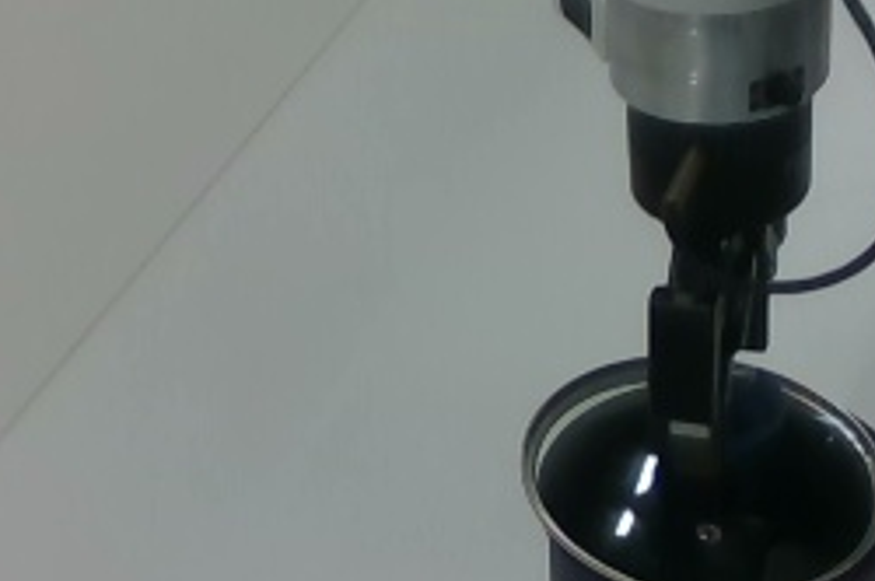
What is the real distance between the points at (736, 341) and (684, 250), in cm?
4.6
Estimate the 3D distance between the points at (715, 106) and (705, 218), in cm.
5.5
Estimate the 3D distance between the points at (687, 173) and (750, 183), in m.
0.025
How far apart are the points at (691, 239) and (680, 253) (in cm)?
0.9
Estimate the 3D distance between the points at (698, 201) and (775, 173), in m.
0.032
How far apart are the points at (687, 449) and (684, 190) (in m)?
0.117
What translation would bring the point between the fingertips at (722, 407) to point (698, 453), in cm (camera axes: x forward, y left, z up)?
-5.4, 1.8, -1.8
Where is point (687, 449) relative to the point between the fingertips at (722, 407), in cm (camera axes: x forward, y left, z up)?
-5.3, 2.2, -1.6
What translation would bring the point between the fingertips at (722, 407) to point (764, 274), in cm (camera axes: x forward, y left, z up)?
-0.1, -1.8, 5.9
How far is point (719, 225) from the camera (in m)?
0.848
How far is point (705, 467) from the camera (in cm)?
89.8
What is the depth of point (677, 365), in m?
0.852
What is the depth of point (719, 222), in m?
0.847
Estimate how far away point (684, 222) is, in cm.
85.2
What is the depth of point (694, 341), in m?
0.844
